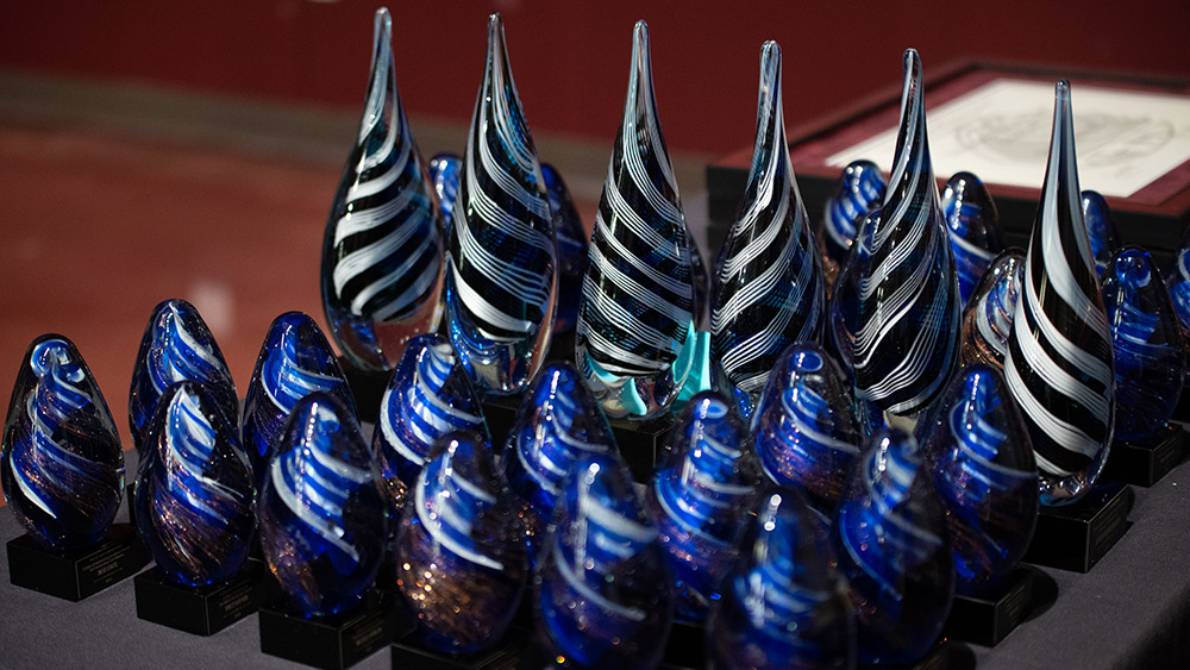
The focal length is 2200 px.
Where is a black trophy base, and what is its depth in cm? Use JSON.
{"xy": [199, 600], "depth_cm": 129.2}
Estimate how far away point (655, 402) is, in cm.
149.6
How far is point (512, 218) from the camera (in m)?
1.484
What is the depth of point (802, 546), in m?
1.102
